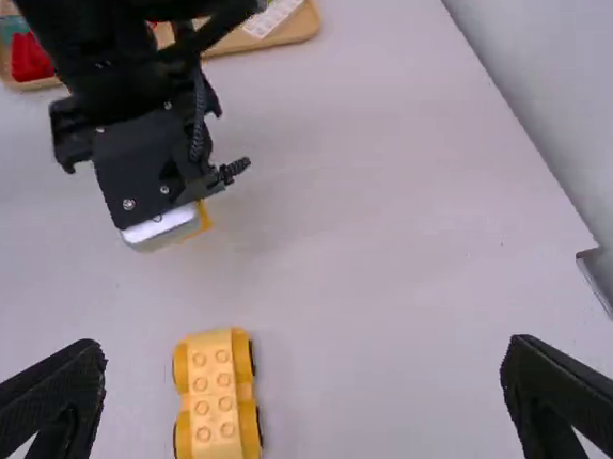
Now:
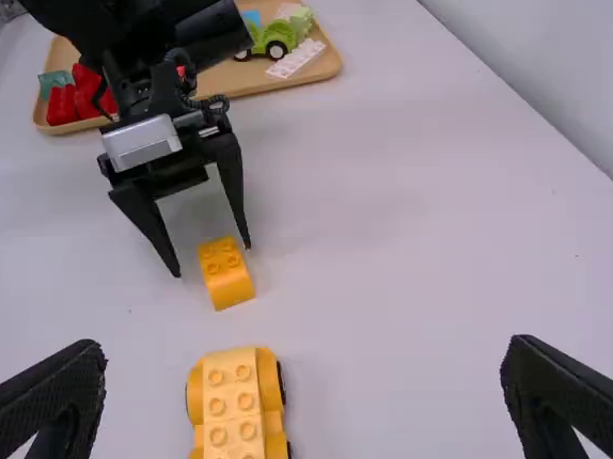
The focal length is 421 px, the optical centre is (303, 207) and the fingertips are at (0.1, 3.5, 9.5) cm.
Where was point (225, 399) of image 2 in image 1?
[207, 378]
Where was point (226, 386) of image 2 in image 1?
[208, 367]
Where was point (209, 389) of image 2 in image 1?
[194, 368]
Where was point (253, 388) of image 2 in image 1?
[229, 368]
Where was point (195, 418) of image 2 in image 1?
[182, 387]
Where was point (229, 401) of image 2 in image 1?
[210, 380]
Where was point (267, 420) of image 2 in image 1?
[240, 390]
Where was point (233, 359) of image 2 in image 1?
[213, 344]
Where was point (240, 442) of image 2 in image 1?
[219, 413]
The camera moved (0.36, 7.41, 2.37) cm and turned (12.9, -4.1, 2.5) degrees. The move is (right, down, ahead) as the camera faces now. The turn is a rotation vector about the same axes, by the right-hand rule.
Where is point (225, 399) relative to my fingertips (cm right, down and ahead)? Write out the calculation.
Match in image 1: (207, 378)
Lens distortion: small
Without the rotation = (207, 378) rotated by (-12.9, 4.1, -2.5) degrees = (239, 502)
Disparity in y = 502 - 399 = 103 px
Pixels from centre = 502 - 207 = 295 px
Depth = (focal length * move down - pixels from centre * move ahead) / disparity = (421 * 7.41 - 295 * 2.37) / 103 = (3119.61 - 699.15) / 103 = 2420.46 / 103 = 23.5 cm
Right of the camera = (x - centre x) * depth / focal length = (225 - 303) * 23.5 / 421 = -4.4 cm
Down from the camera = (y - centre y) * depth / focal length = (399 - 207) * 23.5 / 421 = 10.7 cm
From the fingertips = (right, down, depth) - fingertips = (-4.4, 10.7, 23.5) - (0.1, 3.5, 9.5) = (-4.5, 7.2, 14.0) cm
Between the fingers? no
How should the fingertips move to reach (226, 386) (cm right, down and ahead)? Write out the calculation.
Match in image 1: (208, 367)
Lens distortion: small
Without the rotation = (208, 367) rotated by (-12.9, 4.1, -2.5) degrees = (240, 489)
Disparity in y = 489 - 386 = 103 px
Pixels from centre = 489 - 207 = 282 px
Depth = (focal length * move down - pixels from centre * move ahead) / disparity = (421 * 7.41 - 282 * 2.37) / 103 = (3119.61 - 668.34) / 103 = 2451.27 / 103 = 23.8 cm
Right of the camera = (x - centre x) * depth / focal length = (226 - 303) * 23.8 / 421 = -4.4 cm
Down from the camera = (y - centre y) * depth / focal length = (386 - 207) * 23.8 / 421 = 10.1 cm
From the fingertips = (right, down, depth) - fingertips = (-4.4, 10.1, 23.8) - (0.1, 3.5, 9.5) = (-4.5, 6.6, 14.3) cm
Between the fingers? no
